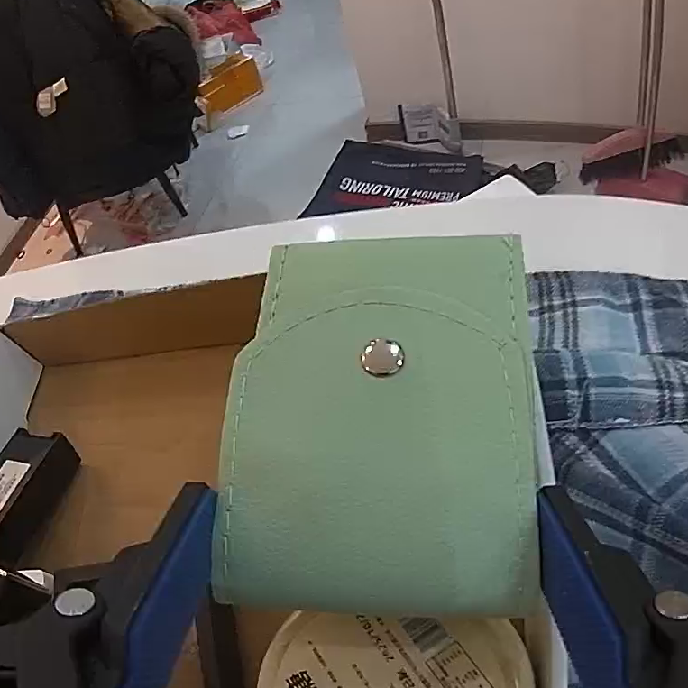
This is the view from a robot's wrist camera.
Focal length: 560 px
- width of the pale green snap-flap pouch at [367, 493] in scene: 3 inches
